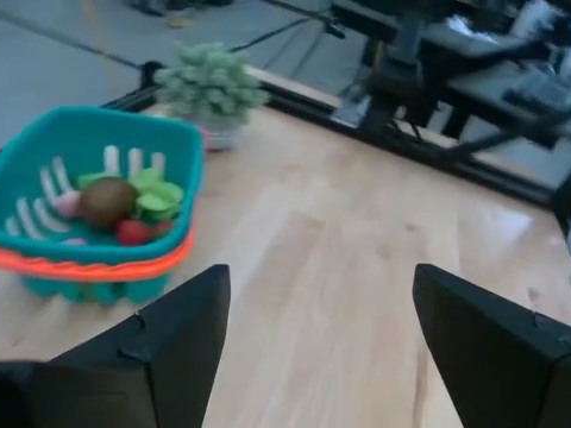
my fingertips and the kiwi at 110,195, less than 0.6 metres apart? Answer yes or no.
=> Yes
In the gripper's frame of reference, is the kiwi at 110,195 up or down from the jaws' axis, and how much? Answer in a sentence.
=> The up/down offset of the kiwi at 110,195 from the tool axis, in gripper coordinates, is 5.7 centimetres down.
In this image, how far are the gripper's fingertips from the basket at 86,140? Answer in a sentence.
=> The Euclidean distance from the gripper fingertips to the basket at 86,140 is 41.6 centimetres.
